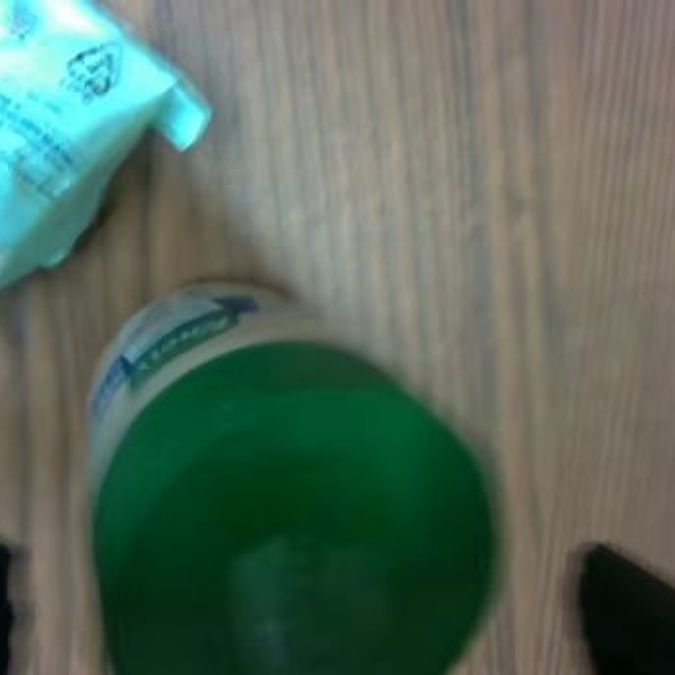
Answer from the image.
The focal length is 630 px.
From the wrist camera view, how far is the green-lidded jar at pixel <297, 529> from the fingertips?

0.4 in

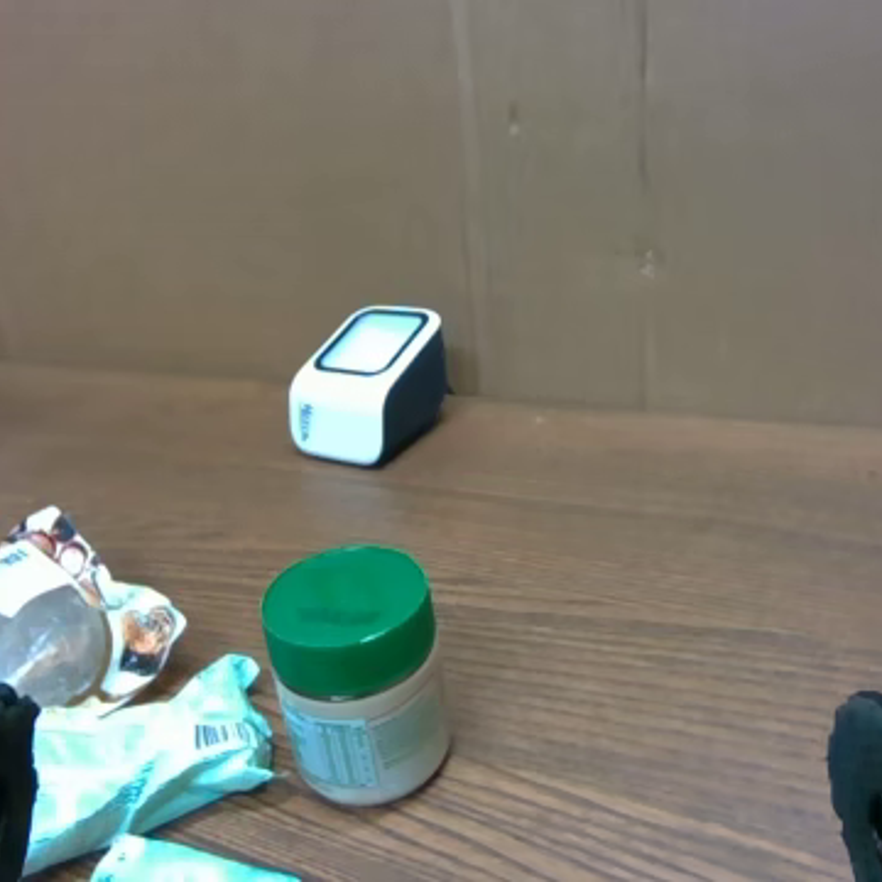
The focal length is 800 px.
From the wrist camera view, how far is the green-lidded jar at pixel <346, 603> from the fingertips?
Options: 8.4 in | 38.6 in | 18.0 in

8.4 in

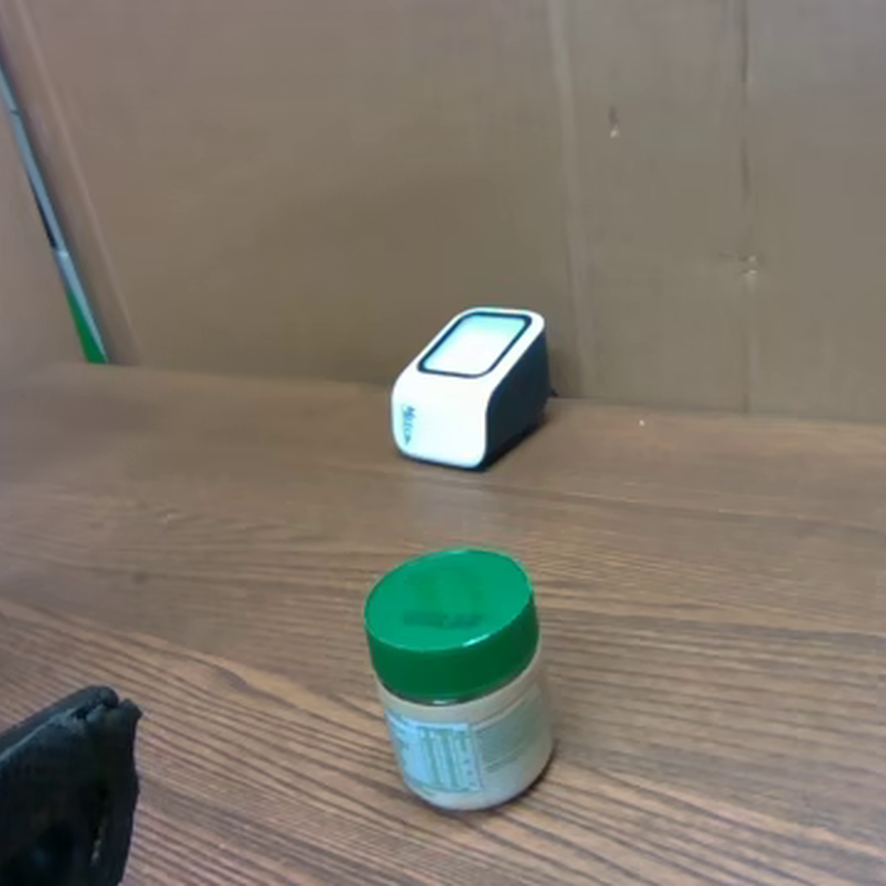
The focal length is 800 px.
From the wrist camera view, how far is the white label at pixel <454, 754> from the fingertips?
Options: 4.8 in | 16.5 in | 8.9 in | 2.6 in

8.9 in

